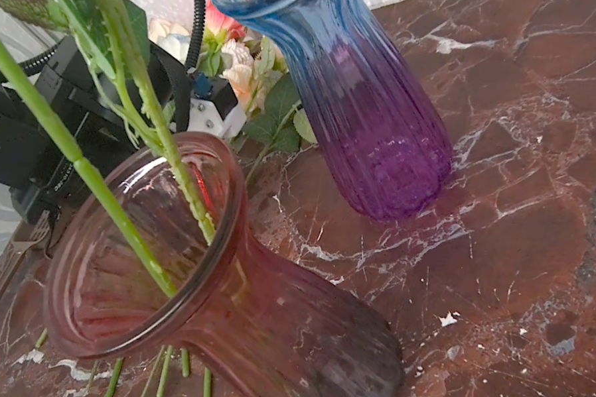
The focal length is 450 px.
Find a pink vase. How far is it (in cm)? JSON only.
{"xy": [239, 285], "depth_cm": 18.5}
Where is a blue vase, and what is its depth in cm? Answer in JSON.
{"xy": [336, 65], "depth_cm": 29.3}
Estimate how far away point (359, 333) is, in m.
0.275
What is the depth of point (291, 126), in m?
0.538
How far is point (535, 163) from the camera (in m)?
0.371
